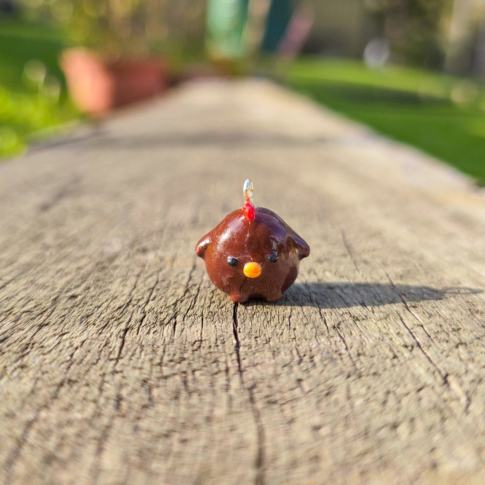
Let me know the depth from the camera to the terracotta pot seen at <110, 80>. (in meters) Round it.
2.3 m

